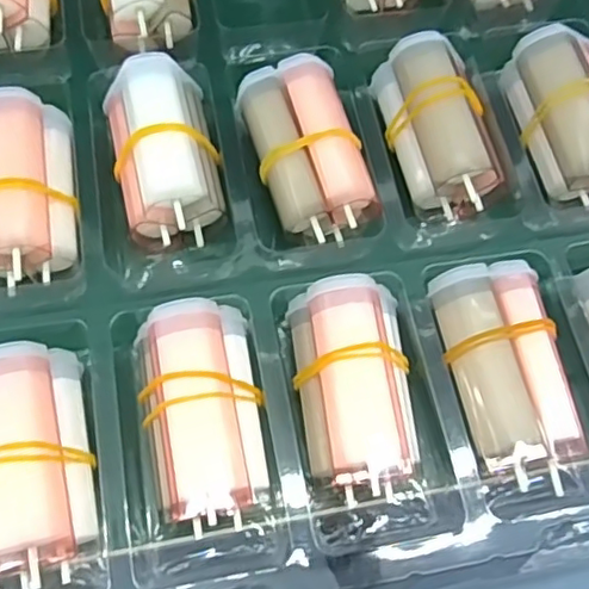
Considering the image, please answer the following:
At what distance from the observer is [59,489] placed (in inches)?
7.56

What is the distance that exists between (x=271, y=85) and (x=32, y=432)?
14.5 centimetres

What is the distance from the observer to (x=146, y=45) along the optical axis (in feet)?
0.885

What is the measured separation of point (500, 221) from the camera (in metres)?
0.265

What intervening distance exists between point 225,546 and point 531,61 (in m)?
0.208

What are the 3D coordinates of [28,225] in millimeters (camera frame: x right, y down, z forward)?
(-88, -23, 219)

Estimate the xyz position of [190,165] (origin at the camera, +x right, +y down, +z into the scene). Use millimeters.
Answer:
(-37, -46, 232)

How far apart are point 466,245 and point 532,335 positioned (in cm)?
5.8

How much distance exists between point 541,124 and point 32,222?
18.9 cm

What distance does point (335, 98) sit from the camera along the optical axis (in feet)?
0.814

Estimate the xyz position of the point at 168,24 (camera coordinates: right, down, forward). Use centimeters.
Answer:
(-5.1, -11.0, 26.9)

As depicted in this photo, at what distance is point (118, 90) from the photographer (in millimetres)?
249

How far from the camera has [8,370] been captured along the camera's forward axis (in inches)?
7.85

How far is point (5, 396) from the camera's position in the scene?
0.197m

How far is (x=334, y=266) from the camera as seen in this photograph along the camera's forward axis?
0.255 meters

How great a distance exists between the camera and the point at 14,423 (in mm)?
194

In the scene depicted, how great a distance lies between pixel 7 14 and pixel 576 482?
0.271 meters

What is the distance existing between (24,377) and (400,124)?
0.162 meters
